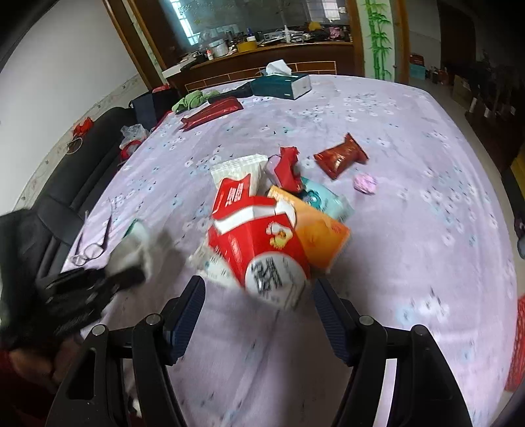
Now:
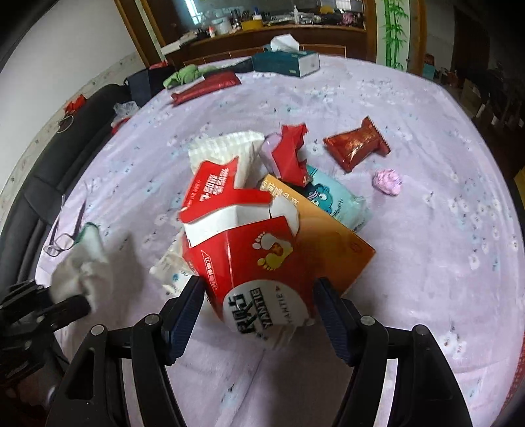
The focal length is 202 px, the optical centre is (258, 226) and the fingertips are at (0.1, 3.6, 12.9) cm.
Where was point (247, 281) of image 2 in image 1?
[263, 255]
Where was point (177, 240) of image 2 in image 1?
[207, 236]
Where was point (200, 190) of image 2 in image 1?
[224, 198]
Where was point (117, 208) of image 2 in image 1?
[145, 220]
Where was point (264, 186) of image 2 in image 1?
[270, 194]
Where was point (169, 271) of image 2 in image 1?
[203, 258]
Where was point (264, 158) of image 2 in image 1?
[269, 174]
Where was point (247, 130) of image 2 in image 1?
[254, 153]
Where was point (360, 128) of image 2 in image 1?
[343, 143]
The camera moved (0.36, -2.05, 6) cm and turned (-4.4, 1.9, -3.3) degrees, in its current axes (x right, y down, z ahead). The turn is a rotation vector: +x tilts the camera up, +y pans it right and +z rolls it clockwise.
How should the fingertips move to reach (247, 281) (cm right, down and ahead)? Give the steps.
Same point in image 1: (263, 255)
Lens distortion: small
With the camera's turn undone = (263, 255) rotated by (4.4, -1.9, 3.3) degrees = (255, 239)
Shift in y = 239 - 281 = -42 px
Pixels from centre = 239 - 226 = 13 px
Depth = (focal length * move down - pixels from centre * move ahead) / shift = (202 * (-2.05) - 13 * 6) / (-42) = (-414.1 - 78) / (-42) = -492.1 / (-42) = 11.7 cm
Right of the camera = (x - centre x) * depth / focal length = (247 - 258) * 11.7 / 202 = -0.6 cm
Down from the camera = (y - centre y) * depth / focal length = (281 - 226) * 11.7 / 202 = 3.2 cm
From the fingertips = (right, down, depth) - fingertips = (-0.6, 3.2, 11.7) - (0.1, 3.6, 12.9) = (-0.7, -0.4, -1.2) cm
Between the fingers? yes
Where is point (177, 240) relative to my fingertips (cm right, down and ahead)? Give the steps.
Same point in image 1: (207, 236)
Lens distortion: too large to triangulate
Depth ~ 16.2 cm
Right of the camera ~ -6.9 cm
Down from the camera ~ 1.2 cm
From the fingertips = (right, down, depth) - fingertips = (-6.9, 1.2, 16.2) - (0.1, 3.6, 12.9) = (-7.0, -2.4, 3.3) cm
Between the fingers? no
